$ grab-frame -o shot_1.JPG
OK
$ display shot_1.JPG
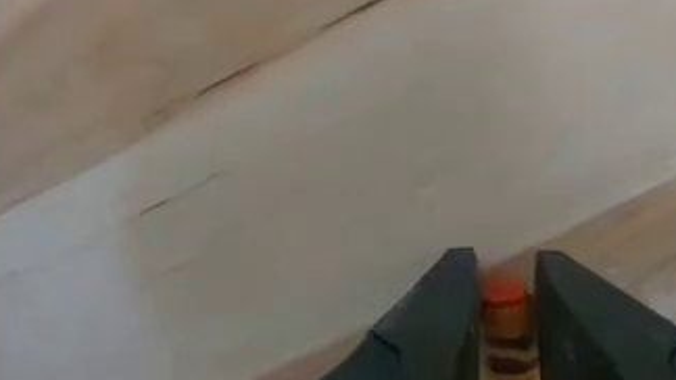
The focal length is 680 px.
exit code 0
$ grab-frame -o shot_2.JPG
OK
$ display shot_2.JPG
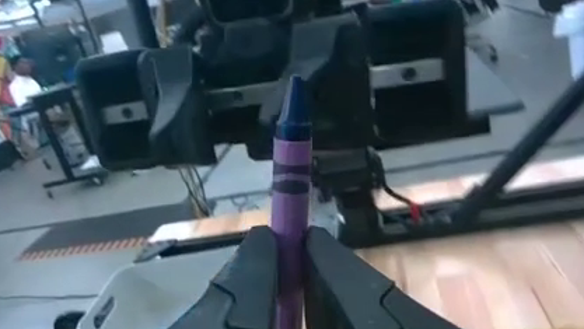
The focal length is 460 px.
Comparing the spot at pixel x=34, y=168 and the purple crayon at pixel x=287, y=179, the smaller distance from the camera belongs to the purple crayon at pixel x=287, y=179.
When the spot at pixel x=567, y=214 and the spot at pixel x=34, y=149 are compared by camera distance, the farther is the spot at pixel x=34, y=149.
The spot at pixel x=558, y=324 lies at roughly 46.0 cm from the camera.
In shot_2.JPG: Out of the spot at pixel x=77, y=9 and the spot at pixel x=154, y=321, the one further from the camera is the spot at pixel x=77, y=9.
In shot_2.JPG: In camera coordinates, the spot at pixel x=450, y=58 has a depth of 20.3 cm.
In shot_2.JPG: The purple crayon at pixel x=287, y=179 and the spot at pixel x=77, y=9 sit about 537.8 cm from each other.
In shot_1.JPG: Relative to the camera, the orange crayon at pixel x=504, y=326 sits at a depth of 10.6 cm.
